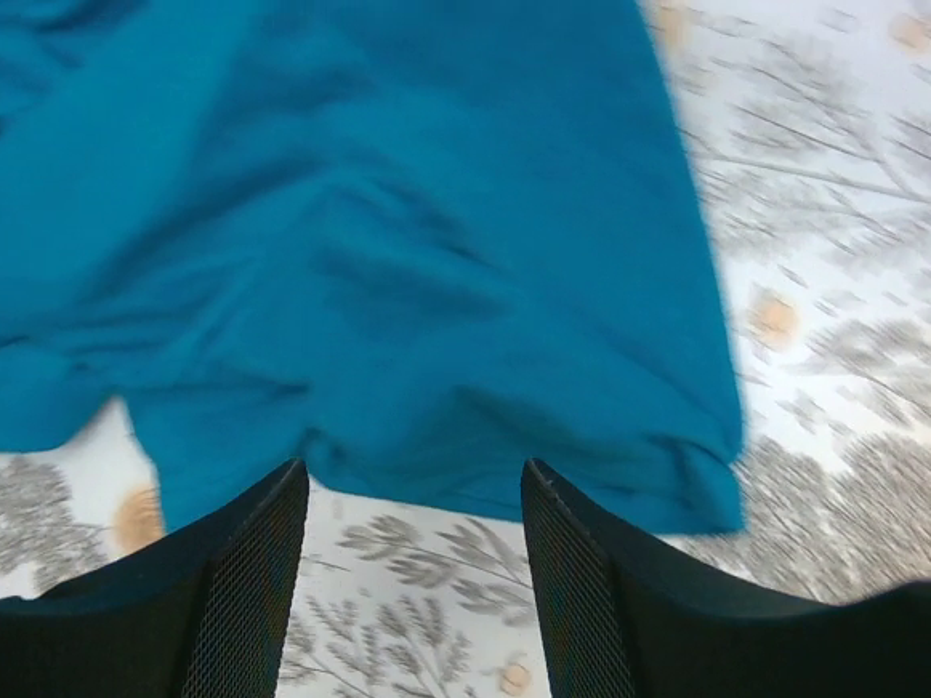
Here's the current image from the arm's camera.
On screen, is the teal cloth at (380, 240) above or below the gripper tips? In the 2D image, the teal cloth at (380, 240) is above the gripper tips.
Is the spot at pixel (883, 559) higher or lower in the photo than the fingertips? The spot at pixel (883, 559) is lower in the photo.
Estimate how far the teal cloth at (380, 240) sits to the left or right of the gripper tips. Roughly 1.2 cm left.
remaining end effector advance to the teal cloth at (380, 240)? It's 9.7 cm.
